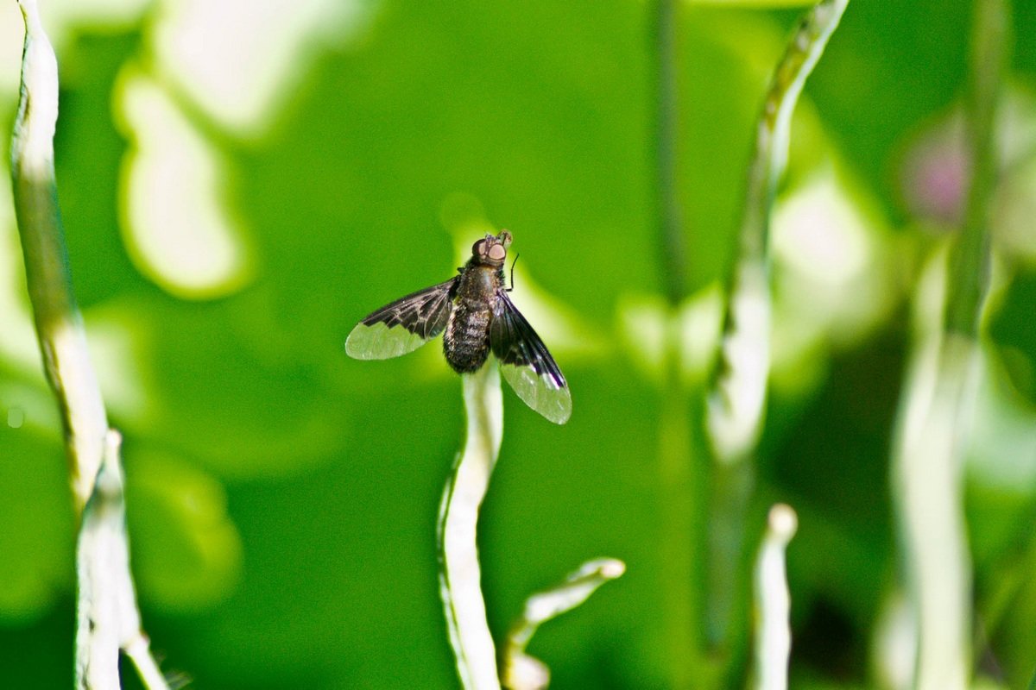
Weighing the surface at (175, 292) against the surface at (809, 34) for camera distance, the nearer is the surface at (809, 34).
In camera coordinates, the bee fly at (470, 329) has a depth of 98 mm.
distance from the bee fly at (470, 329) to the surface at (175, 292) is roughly 20 mm
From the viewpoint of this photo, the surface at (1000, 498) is 108 mm away.
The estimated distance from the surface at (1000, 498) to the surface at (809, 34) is 45 mm.
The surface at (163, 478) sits 102 mm from the camera.
